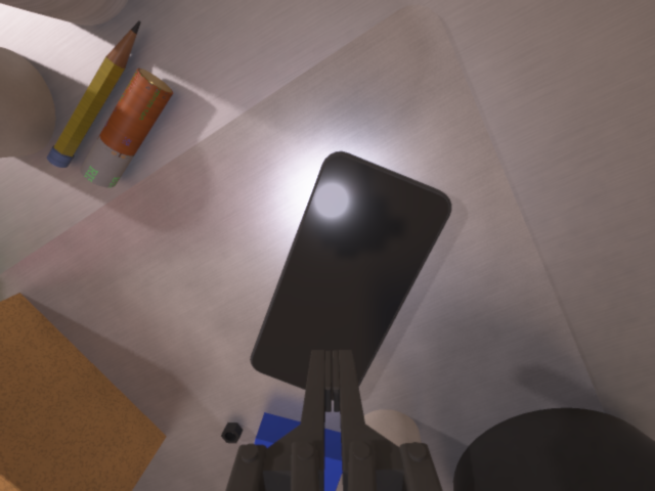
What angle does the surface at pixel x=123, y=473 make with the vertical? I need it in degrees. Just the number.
0
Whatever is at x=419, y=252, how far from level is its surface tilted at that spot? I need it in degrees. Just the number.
0
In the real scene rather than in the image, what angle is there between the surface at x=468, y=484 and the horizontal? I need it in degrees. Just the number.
79
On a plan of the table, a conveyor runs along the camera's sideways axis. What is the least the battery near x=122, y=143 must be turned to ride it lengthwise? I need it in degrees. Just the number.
49
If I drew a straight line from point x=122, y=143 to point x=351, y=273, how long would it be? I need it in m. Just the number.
0.141
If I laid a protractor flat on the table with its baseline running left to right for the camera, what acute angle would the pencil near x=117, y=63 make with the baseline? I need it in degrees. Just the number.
47
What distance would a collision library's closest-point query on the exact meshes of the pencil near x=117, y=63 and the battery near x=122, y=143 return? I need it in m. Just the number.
0.009
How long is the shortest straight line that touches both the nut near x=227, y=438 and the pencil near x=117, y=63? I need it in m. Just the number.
0.199
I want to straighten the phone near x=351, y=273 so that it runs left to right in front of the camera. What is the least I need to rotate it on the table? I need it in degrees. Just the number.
69
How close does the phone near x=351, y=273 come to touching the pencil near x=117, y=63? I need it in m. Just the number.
0.112
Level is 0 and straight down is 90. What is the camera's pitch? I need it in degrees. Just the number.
71
